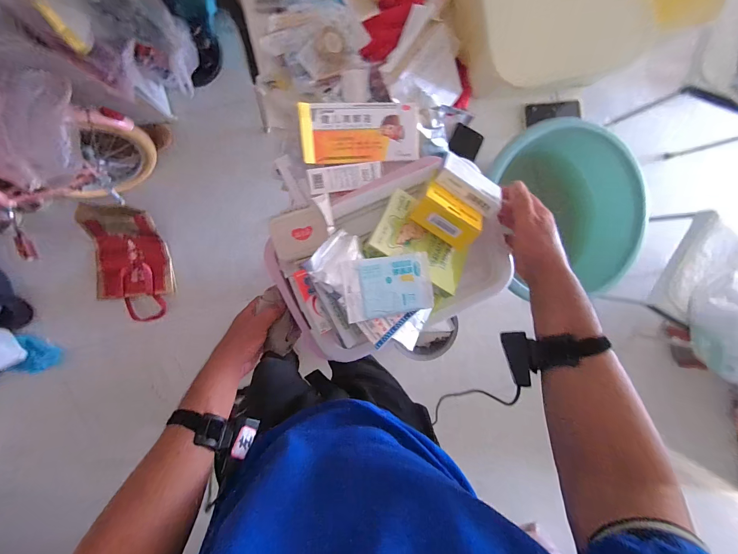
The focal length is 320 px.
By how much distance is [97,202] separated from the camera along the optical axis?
1.184 metres

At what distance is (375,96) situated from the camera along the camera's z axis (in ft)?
1.919

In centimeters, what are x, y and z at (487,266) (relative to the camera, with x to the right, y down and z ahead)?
(19.3, -1.8, 52.0)

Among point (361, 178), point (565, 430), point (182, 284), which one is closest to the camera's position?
point (565, 430)

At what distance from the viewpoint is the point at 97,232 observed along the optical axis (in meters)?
1.269

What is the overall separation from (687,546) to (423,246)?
0.359 meters

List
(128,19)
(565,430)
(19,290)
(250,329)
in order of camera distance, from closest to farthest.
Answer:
(565,430) < (250,329) < (128,19) < (19,290)

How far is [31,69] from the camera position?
77.6 centimetres

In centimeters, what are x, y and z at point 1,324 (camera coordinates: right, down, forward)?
(-140.9, 18.1, 122.4)

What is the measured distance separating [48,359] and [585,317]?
1.903m

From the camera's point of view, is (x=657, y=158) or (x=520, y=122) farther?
(x=657, y=158)

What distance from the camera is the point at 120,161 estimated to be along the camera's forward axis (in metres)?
1.137

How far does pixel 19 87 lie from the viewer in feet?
2.568

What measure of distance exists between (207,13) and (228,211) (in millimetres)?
837

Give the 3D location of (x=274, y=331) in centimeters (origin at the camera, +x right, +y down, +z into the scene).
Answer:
(-14.9, 8.6, 50.4)

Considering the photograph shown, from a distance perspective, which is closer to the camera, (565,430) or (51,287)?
(565,430)

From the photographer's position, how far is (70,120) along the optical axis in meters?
0.831

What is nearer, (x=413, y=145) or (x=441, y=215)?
(x=441, y=215)

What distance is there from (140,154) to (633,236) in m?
1.520

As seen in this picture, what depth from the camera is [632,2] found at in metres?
0.513

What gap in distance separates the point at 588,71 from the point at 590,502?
70.1 cm

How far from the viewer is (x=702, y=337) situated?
1157 mm

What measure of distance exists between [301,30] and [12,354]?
1653 millimetres
